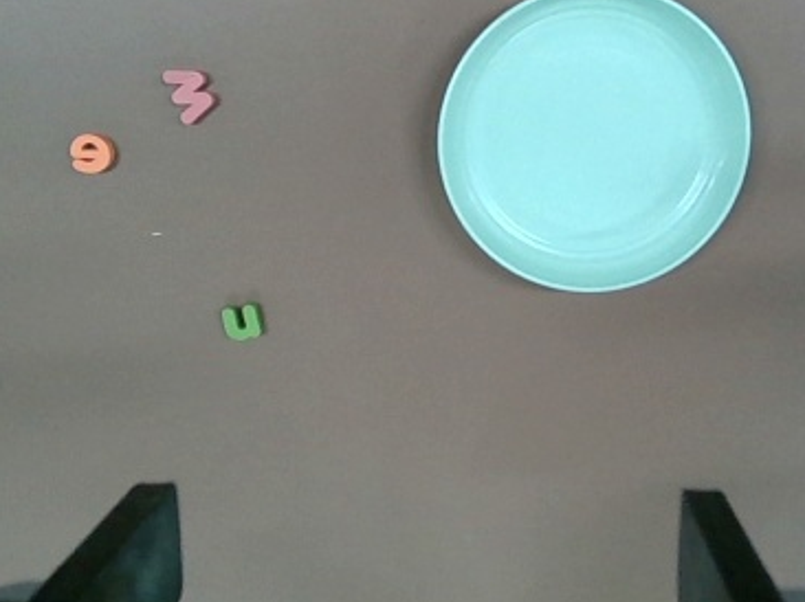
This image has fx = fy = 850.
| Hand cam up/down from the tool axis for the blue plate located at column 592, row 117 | up |
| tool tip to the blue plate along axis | 40.1 cm |
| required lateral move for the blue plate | right |
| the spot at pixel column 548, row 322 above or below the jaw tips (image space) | above |
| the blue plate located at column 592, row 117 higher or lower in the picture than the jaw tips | higher |
